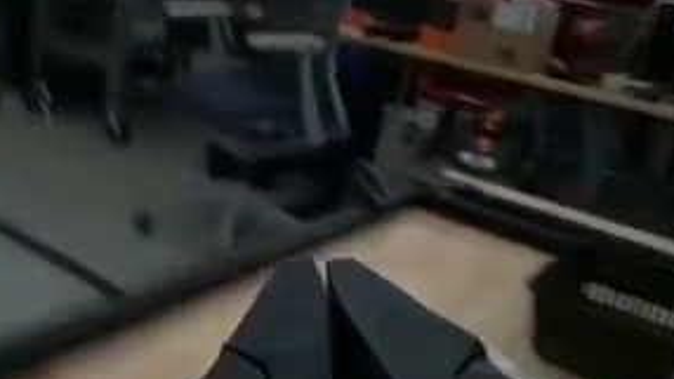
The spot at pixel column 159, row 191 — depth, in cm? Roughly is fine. 322 centimeters
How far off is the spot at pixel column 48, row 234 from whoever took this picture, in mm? 2600 millimeters
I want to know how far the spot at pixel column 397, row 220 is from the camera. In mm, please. 784 millimeters
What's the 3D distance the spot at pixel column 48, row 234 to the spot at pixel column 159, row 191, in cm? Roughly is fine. 68 centimeters
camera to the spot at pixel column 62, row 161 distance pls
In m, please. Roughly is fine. 3.36 meters
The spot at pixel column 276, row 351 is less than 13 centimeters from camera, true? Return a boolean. True
